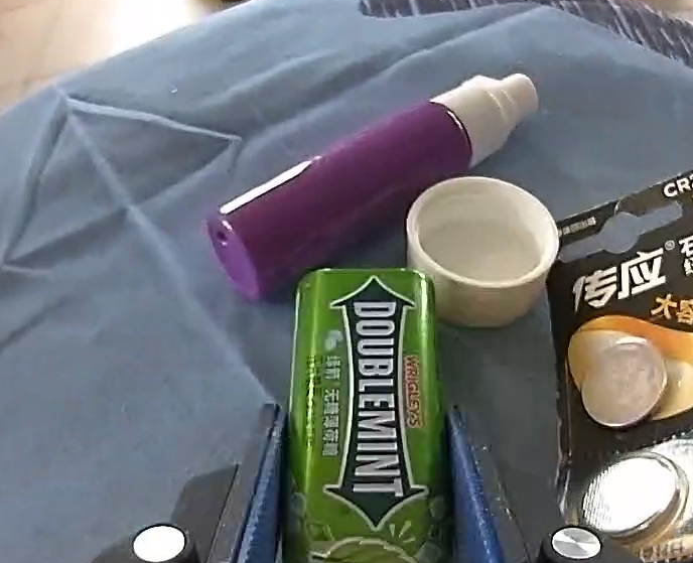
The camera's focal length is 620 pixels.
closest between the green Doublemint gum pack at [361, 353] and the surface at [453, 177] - The green Doublemint gum pack at [361, 353].
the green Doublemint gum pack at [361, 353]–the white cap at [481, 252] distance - 4.5 cm.
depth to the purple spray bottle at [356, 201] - 15.1 cm.
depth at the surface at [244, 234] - 14.0 cm.
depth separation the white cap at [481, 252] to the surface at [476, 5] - 8.6 cm.
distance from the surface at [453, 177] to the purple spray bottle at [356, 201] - 3.1 cm.
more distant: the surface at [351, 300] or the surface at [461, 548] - The surface at [351, 300].
